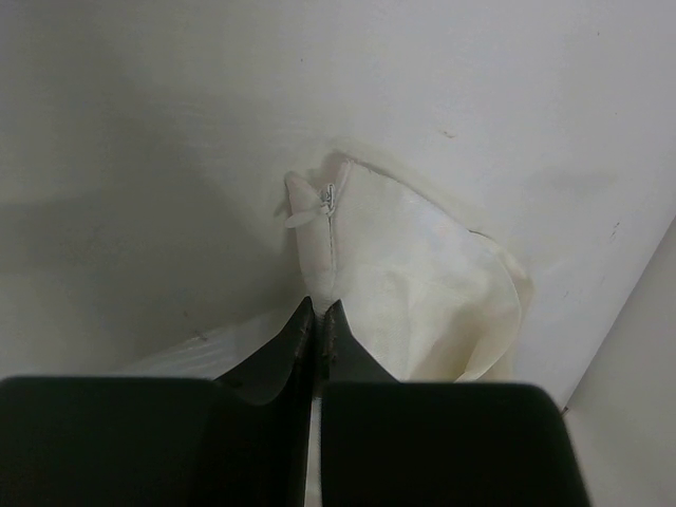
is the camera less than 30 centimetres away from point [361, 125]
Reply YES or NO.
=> YES.
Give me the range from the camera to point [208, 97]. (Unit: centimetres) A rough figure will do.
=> Roughly 10 centimetres.
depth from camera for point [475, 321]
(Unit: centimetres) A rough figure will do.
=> 24 centimetres from the camera.
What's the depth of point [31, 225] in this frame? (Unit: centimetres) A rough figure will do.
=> 9 centimetres.
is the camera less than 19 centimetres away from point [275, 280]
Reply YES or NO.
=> YES.
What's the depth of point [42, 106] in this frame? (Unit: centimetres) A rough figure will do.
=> Roughly 8 centimetres from the viewpoint.
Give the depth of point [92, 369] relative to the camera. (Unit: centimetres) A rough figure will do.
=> The depth is 11 centimetres.
